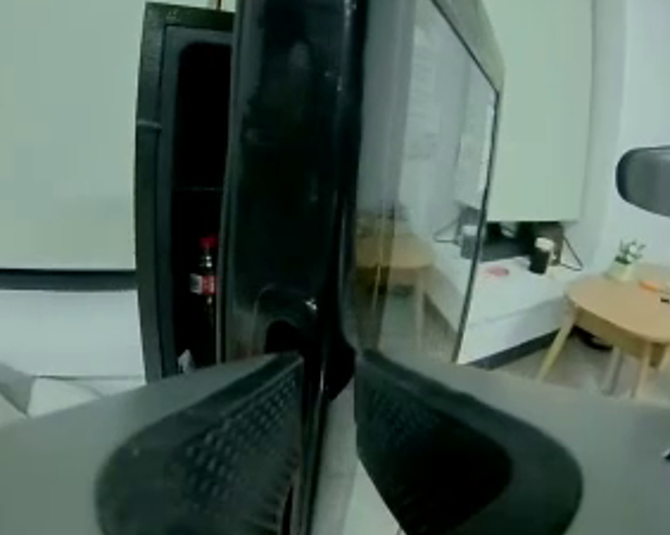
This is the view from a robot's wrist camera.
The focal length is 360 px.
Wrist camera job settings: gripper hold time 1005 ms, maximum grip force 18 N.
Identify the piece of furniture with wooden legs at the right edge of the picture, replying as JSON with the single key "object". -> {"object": "table"}
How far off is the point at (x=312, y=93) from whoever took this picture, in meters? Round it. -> I'd say 0.09 m.
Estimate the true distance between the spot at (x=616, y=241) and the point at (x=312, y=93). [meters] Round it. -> That's roughly 2.03 m.
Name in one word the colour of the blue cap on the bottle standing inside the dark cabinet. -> Red
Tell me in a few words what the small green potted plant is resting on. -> a round wooden table
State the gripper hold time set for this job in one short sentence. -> The gripper hold time is 1005 ms.
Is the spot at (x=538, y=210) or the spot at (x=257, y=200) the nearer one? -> The spot at (x=257, y=200), by the look of it.
